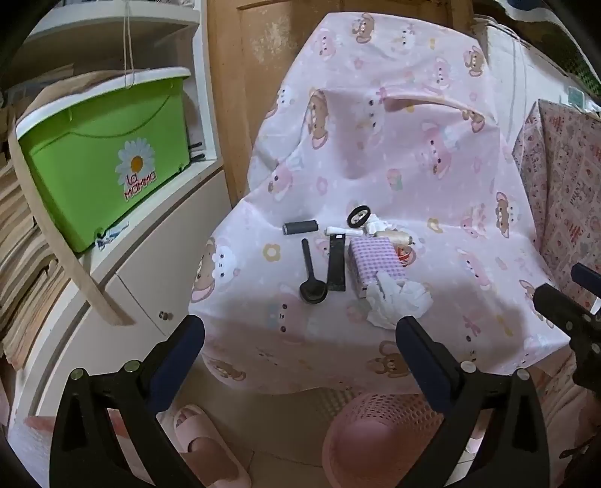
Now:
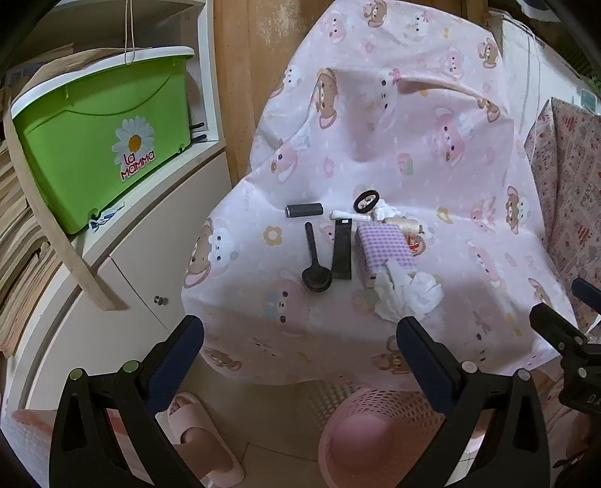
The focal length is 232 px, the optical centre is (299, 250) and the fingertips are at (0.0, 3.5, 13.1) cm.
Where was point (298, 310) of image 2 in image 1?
[297, 321]
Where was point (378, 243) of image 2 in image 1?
[369, 256]
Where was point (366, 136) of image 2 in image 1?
[356, 155]
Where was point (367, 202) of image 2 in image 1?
[359, 217]
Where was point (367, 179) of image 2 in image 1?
[360, 195]
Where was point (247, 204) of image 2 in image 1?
[247, 223]
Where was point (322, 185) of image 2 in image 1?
[317, 202]
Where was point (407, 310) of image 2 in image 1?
[397, 317]
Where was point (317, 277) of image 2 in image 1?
[314, 290]
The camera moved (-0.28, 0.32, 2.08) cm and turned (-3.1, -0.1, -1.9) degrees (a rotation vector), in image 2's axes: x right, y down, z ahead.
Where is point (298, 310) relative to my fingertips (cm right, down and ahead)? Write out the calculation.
Same point in image 1: (297, 321)
Lens distortion: small
Without the rotation = (297, 321) rotated by (3.1, 0.1, 1.9) degrees = (295, 307)
Parallax in x = 295 - 298 = -3 px, too small to triangulate
Depth by eye ≈ 20.4 cm
Right of the camera = (x - centre x) × depth / focal length = (298 - 299) × 20.4 / 232 = -0.1 cm
Down from the camera = (y - centre y) × depth / focal length = (310 - 250) × 20.4 / 232 = 5.3 cm
Offset = (right, down, depth) - fingertips = (-0.1, 5.3, 20.4) - (0.0, 3.5, 13.1) = (-0.1, 1.8, 7.3) cm
Between the fingers? no
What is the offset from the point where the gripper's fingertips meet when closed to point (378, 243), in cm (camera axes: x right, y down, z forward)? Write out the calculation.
Same point in image 1: (369, 256)
Lens distortion: small
Without the rotation = (369, 256) rotated by (3.1, 0.1, 1.9) degrees = (369, 246)
Parallax in x = 369 - 378 = -9 px, too small to triangulate
Depth by eye ≈ 22.7 cm
Right of the camera ≈ 8.1 cm
Down from the camera ≈ -0.8 cm
Offset = (right, down, depth) - fingertips = (8.1, -0.8, 22.7) - (0.0, 3.5, 13.1) = (8.1, -4.3, 9.6) cm
Between the fingers? no
